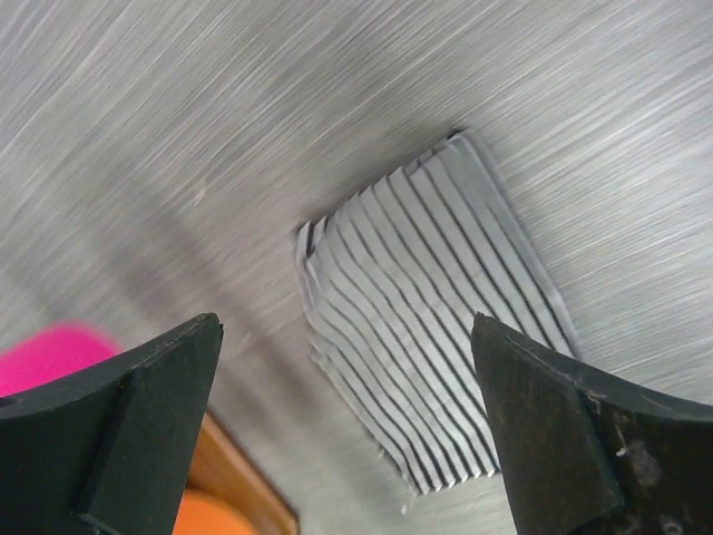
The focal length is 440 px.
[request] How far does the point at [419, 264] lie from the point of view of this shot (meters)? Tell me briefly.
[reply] Maybe 0.277 meters.
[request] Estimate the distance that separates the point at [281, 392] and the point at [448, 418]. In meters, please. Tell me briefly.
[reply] About 0.128 meters apart.
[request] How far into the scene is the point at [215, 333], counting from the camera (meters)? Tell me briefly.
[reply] Approximately 0.149 meters.
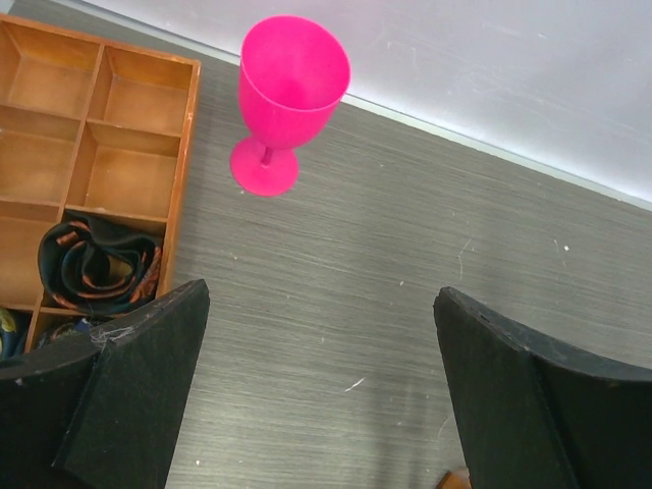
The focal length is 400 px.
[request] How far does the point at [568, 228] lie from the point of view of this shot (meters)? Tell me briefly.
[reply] Maybe 0.551 meters.
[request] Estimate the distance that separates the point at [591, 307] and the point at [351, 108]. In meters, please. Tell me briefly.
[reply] About 0.409 meters apart.
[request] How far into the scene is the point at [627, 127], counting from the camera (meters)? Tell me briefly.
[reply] Approximately 0.500 meters.
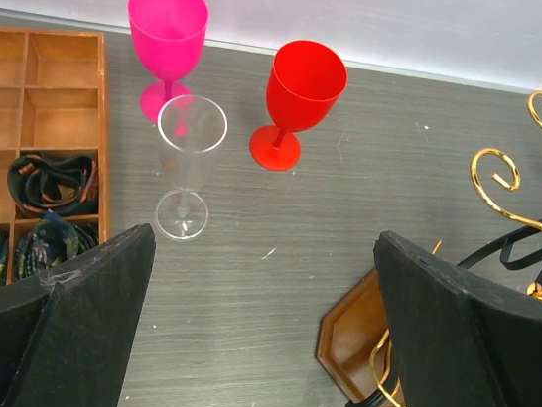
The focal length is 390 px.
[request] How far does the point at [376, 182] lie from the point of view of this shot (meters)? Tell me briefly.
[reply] Maybe 0.580 meters.
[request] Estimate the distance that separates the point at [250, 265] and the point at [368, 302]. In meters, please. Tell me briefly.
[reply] About 0.156 meters apart.
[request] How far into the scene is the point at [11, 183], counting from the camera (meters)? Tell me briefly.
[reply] Approximately 0.387 meters.
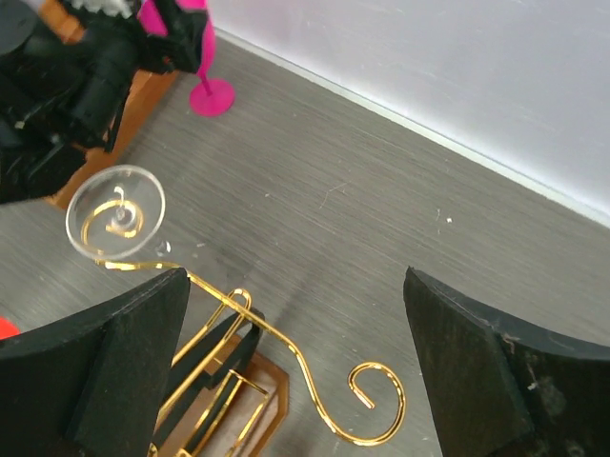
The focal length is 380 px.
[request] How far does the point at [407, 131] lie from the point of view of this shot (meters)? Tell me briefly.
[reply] Maybe 0.578 meters.
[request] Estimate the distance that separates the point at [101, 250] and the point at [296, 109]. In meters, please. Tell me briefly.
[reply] About 0.426 meters apart.
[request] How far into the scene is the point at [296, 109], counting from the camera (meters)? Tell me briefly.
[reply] Approximately 0.601 meters.
